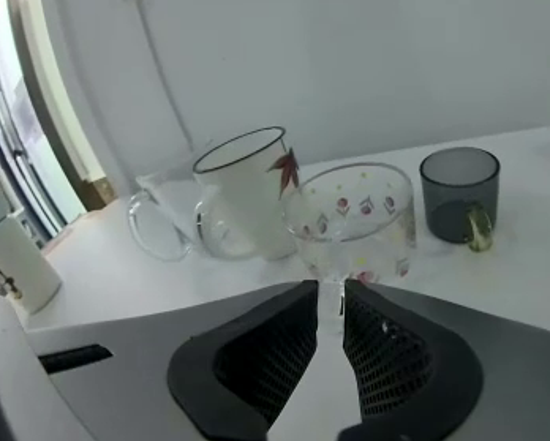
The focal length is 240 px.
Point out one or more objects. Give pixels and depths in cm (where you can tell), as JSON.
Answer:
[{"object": "smoky grey cup", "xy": [460, 192], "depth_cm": 11.0}, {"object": "white leaf-printed mug", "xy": [244, 188], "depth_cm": 15.7}, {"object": "clear dotted glass cup", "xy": [351, 215]}]

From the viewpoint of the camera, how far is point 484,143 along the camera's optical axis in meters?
0.203

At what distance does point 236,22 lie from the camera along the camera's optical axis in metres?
0.342

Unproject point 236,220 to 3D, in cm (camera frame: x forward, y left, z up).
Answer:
(17.3, 2.7, 0.0)

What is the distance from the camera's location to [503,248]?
0.114 meters

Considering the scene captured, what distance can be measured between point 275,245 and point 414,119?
34.6cm

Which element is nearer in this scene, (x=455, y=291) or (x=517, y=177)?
(x=455, y=291)

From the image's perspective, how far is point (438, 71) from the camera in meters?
0.281

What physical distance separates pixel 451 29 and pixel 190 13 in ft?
1.581

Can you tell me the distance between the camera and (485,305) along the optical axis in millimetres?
100

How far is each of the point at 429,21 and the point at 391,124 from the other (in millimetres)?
191

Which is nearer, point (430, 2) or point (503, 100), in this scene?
point (430, 2)

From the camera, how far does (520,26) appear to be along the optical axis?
172 millimetres

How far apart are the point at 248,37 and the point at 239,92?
10.8cm

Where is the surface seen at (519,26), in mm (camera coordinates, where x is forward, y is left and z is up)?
(173, -390, 302)

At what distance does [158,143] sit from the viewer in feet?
1.879

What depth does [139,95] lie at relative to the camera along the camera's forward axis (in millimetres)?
507

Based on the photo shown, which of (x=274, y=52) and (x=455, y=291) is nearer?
(x=455, y=291)
